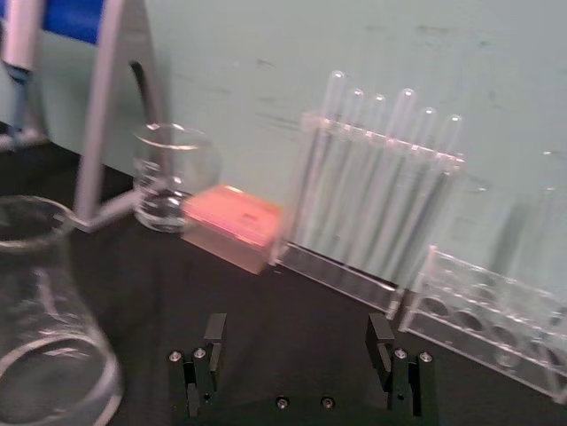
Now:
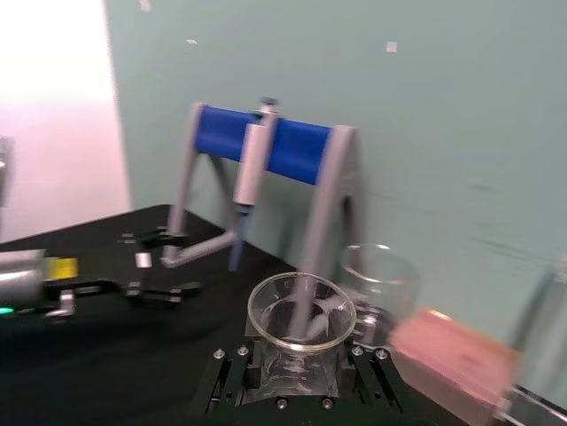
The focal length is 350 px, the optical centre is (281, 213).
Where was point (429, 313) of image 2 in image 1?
[224, 188]
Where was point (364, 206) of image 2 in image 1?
[167, 89]
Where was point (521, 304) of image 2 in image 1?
[294, 171]
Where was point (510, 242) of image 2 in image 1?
[285, 114]
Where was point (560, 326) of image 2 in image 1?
[318, 184]
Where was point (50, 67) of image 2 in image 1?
out of view
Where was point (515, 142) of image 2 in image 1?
[286, 16]
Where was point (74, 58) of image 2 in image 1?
out of view
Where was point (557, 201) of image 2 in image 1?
[316, 73]
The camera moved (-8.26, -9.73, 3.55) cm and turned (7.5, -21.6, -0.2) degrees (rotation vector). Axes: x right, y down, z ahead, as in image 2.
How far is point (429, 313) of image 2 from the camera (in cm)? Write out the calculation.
Same point in image 1: (224, 188)
Lens distortion: small
Corrected for the turn = (224, 188) rotated by (-7.5, 21.6, 0.2) degrees = (358, 234)
Parallax in y = 234 - 313 = -79 px
Pixels from centre = 234 - 213 = 21 px
Depth = (focal length × move down - pixels from centre × move ahead) / parallax = (350 × (-9.73) - 21 × 3.55) / (-79) = (-3405.5 - 74.55) / (-79) = -3480.05 / (-79) = 44.1 cm
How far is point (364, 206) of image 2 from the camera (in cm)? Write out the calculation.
Same point in image 1: (167, 89)
Lens distortion: small
Corrected for the turn = (167, 89) rotated by (-7.5, 21.6, 0.2) degrees = (305, 143)
Parallax in y = 143 - 206 = -63 px
Pixels from centre = 143 - 213 = -70 px
Depth = (focal length × move down - pixels from centre × move ahead) / parallax = (350 × (-9.73) - (-70) × 3.55) / (-63) = (-3405.5 - (-248.5)) / (-63) = -3157 / (-63) = 50.1 cm
